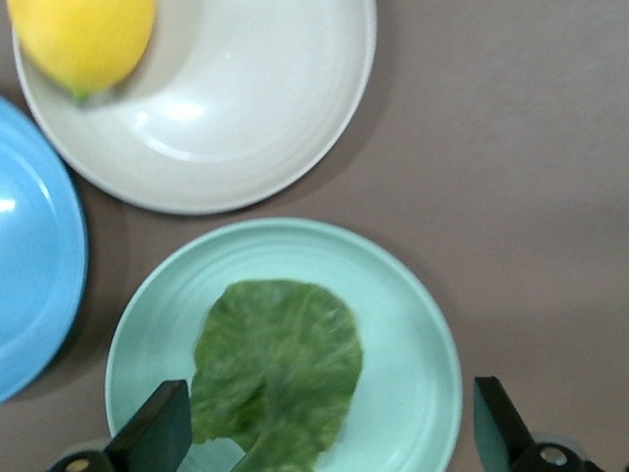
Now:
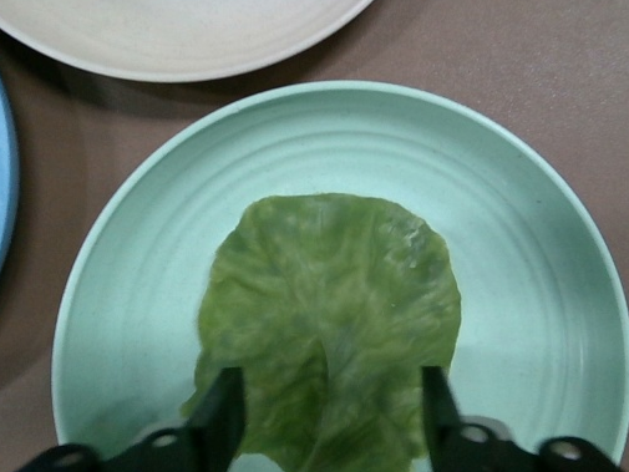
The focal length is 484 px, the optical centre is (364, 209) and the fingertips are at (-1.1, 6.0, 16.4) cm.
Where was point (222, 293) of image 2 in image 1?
[210, 338]
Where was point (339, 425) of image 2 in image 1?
[275, 427]
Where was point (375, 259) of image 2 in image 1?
[306, 326]
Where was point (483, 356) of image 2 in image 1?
[375, 392]
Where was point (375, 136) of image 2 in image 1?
[311, 248]
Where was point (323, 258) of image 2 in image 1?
[273, 323]
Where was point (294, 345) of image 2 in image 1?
[251, 376]
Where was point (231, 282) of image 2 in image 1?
[216, 332]
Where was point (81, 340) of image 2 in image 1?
[123, 362]
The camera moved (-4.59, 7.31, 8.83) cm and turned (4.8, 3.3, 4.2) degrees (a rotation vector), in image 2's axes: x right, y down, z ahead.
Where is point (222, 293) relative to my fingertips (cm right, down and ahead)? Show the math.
In image 1: (210, 338)
Lens distortion: small
Without the rotation = (210, 338) rotated by (-4.8, -3.3, -4.2) degrees = (186, 398)
Shift in y = 398 - 293 = 105 px
Pixels from centre = 398 - 209 = 189 px
Depth = (focal length * move down - pixels from centre * move ahead) / shift = (484 * 7.31 - 189 * 8.83) / 105 = (3538.04 - 1668.87) / 105 = 1869.17 / 105 = 17.8 cm
Right of the camera = (x - centre x) * depth / focal length = (222 - 364) * 17.8 / 484 = -5.2 cm
Down from the camera = (y - centre y) * depth / focal length = (293 - 209) * 17.8 / 484 = 3.1 cm
Offset = (right, down, depth) - fingertips = (-5.2, 3.1, 17.8) - (-1.1, 6.0, 16.4) = (-4.1, -2.9, 1.4) cm
Between the fingers? no
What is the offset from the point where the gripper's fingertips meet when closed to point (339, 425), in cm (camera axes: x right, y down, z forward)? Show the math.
In image 1: (275, 427)
Lens distortion: small
Without the rotation = (275, 427) rotated by (-4.8, -3.3, -4.2) degrees = (260, 488)
Shift in x = 260 - 339 = -79 px
Pixels from centre = 260 - 364 = -104 px
Depth = (focal length * move right - pixels from centre * move ahead) / shift = (484 * (-4.59) - (-104) * 8.83) / (-79) = (-2221.56 - (-918.32)) / (-79) = -1303.24 / (-79) = 16.5 cm
Right of the camera = (x - centre x) * depth / focal length = (339 - 364) * 16.5 / 484 = -0.9 cm
Down from the camera = (y - centre y) * depth / focal length = (425 - 209) * 16.5 / 484 = 7.4 cm
Offset = (right, down, depth) - fingertips = (-0.9, 7.4, 16.5) - (-1.1, 6.0, 16.4) = (0.2, 1.4, 0.1) cm
Between the fingers? maybe
